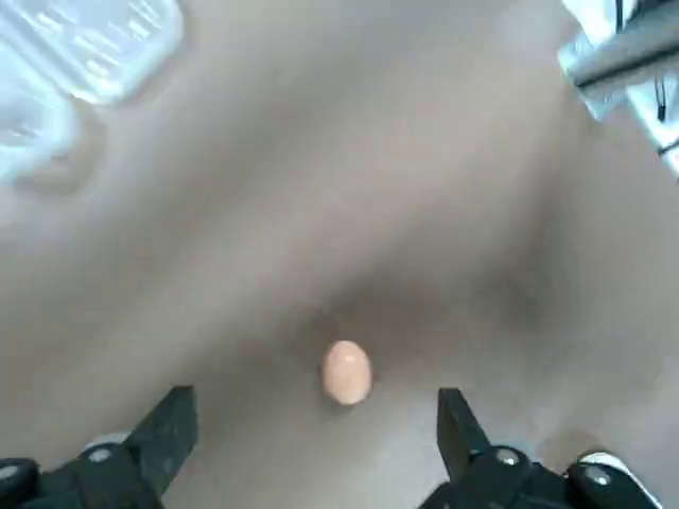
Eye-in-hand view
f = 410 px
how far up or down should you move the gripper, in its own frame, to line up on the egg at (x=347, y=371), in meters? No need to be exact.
down by 0.08 meters
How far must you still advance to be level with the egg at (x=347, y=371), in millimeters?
220 millimeters
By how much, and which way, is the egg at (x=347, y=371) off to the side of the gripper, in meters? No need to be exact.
right by 0.01 meters
